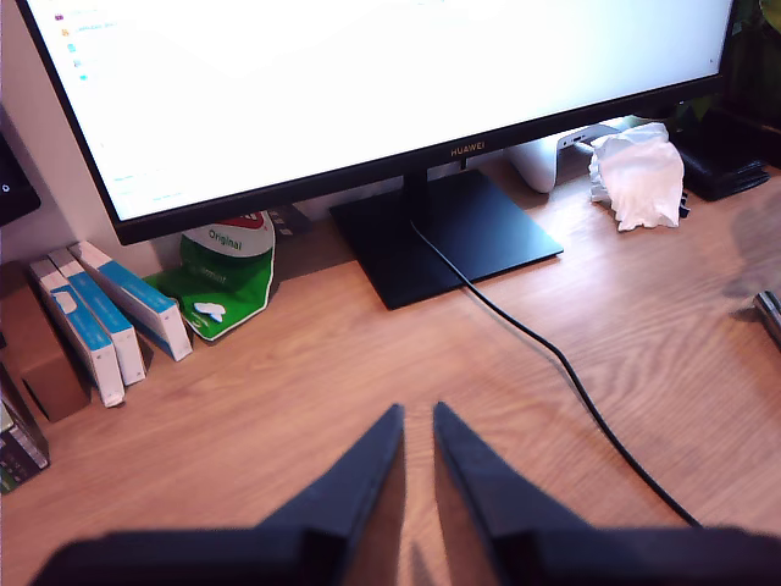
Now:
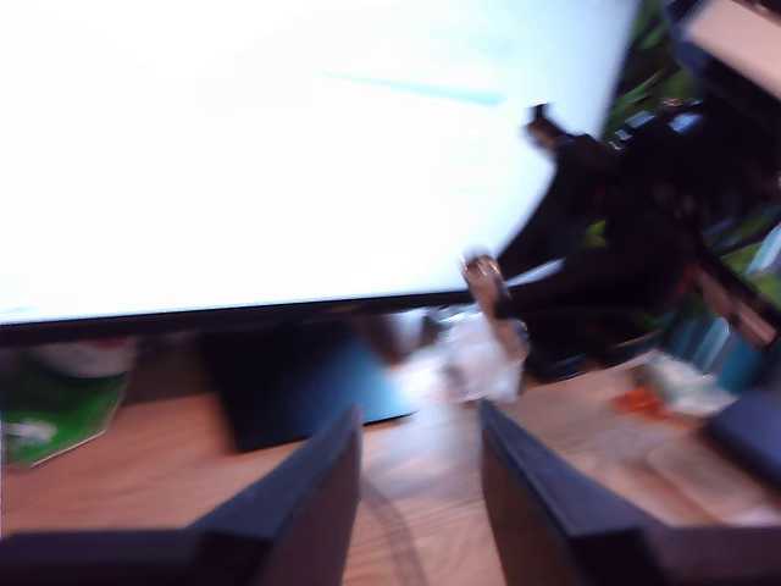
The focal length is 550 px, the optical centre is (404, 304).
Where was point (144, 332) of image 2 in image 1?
[278, 203]
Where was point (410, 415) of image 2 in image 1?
[558, 254]
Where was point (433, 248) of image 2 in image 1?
[563, 55]
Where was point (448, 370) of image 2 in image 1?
[595, 204]
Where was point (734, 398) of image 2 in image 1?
out of view
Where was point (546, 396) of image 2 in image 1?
[717, 213]
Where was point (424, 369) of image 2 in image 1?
[567, 206]
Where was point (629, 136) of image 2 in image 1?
out of view
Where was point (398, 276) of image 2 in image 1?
[525, 99]
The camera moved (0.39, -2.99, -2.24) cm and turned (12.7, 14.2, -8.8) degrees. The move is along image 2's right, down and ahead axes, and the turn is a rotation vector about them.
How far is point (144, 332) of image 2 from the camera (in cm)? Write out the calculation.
In image 1: (278, 203)
Lens distortion: small
Corrected for the turn = (278, 203) rotated by (-12.7, -14.2, 8.8) degrees = (136, 292)
Parallax in y = 292 - 332 = -40 px
Pixels from centre = 292 - 304 = -12 px
Depth = (focal length · move down - pixels from centre · move ahead) / parallax = (550 · (-2.99) - (-12) · (-2.24)) / (-40) = (-1644.5 - 26.88) / (-40) = -1671.38 / (-40) = 41.8 cm
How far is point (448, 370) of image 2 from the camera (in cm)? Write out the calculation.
In image 1: (595, 204)
Lens distortion: small
Corrected for the turn = (595, 204) rotated by (-12.7, -14.2, 8.8) degrees = (453, 347)
Parallax in y = 347 - 370 = -23 px
Pixels from centre = 347 - 304 = 43 px
Depth = (focal length · move down - pixels from centre · move ahead) / parallax = (550 · (-2.99) - 43 · (-2.24)) / (-23) = (-1644.5 - (-96.32)) / (-23) = -1548.18 / (-23) = 67.3 cm
